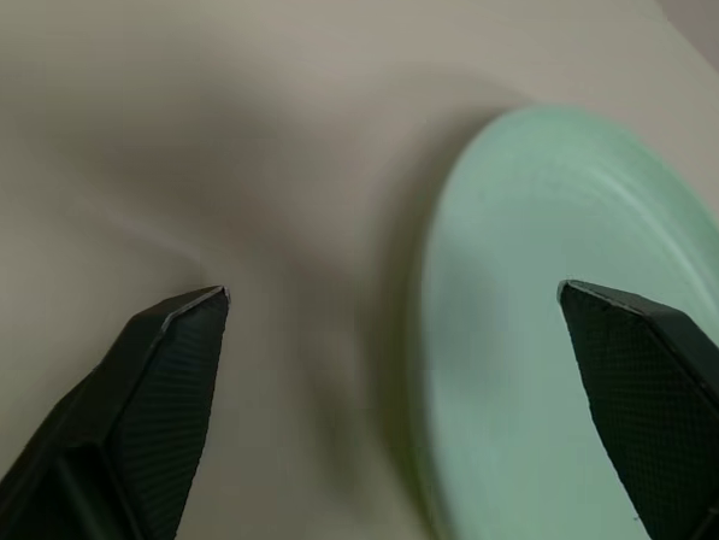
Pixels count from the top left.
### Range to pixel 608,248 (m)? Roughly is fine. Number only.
0.20

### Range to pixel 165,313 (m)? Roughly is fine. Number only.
0.08

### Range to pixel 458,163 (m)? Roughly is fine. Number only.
0.14

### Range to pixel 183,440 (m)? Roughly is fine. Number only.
0.08

